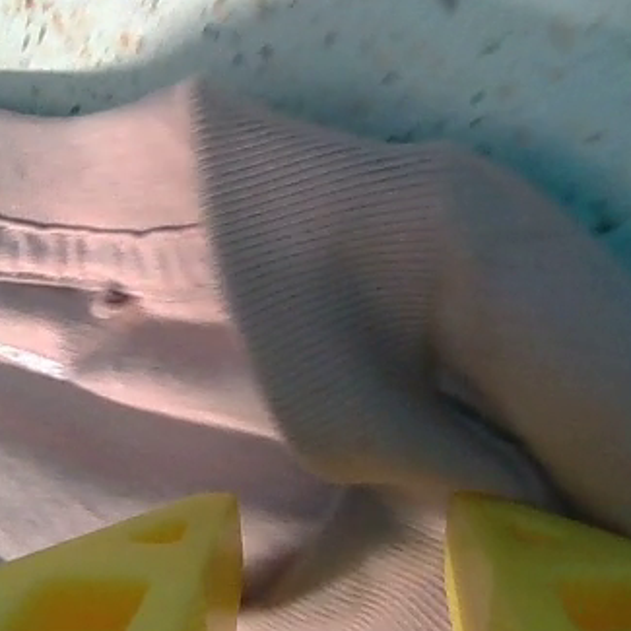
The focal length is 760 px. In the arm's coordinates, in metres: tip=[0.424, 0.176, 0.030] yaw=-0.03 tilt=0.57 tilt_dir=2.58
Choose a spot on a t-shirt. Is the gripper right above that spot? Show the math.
T-shirt: pixel (4, 332)
Going straight down, the gripper lands at: (373, 501)
Gap right in the picture: about -0.068 m
Gap up in the picture: about 0.014 m
Picture right, in the arm's axes = (cos(yaw), sin(yaw)) = (cos(-0.03), sin(-0.03)) = (1.000, -0.030)
Picture up, in the arm's axes = (-sin(yaw), cos(yaw)) = (0.030, 1.000)
Move = gap right * picture right + gap up * picture up = -0.068 * (1.000, -0.030) + 0.014 * (0.030, 1.000) = (-0.068, 0.016) m
Goal = tip + move = (0.424, 0.176) + (-0.068, 0.016) = (0.356, 0.192) m
Distance to move = sqrt((-0.068)^2 + 0.016^2) = 0.070 m
Lined up (within 0.02 m)? 0.070 >= 0.02, so no
